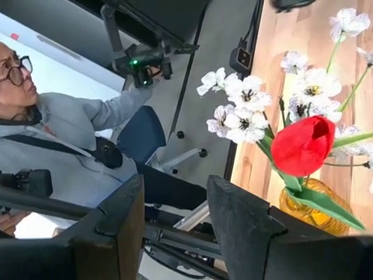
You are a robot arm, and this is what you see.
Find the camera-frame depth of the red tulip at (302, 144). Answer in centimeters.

13.7 cm, roughly.

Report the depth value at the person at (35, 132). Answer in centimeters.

58.5 cm, roughly.

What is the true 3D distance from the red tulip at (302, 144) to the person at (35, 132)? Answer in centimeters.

That's roughly 57.8 cm.

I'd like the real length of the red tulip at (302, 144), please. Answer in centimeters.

It's 4.0 cm long.

